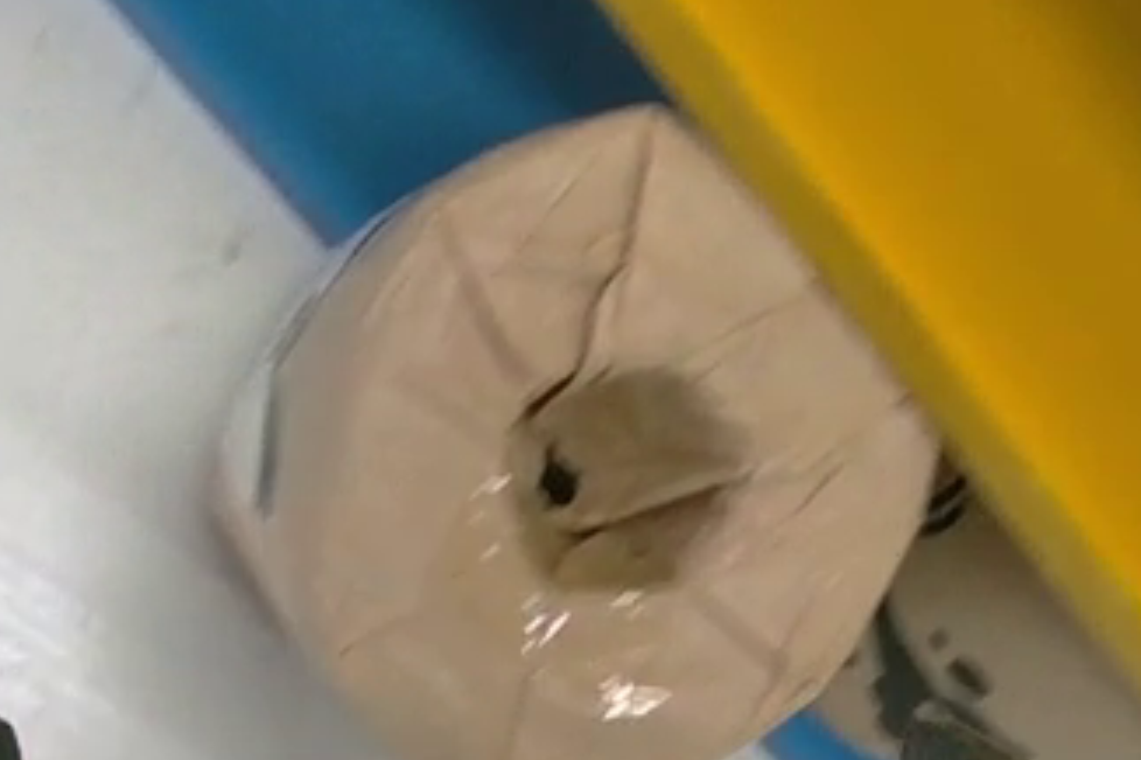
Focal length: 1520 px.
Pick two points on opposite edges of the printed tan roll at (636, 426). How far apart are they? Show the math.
Actual span ≈ 9.6 cm
Endpoints: (328, 673), (817, 282)
Span in pixels = √((817 − 328)² + (673 − 282)²) = 626 px
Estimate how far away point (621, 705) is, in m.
0.235
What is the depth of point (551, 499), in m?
0.264
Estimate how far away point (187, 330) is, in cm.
32.3
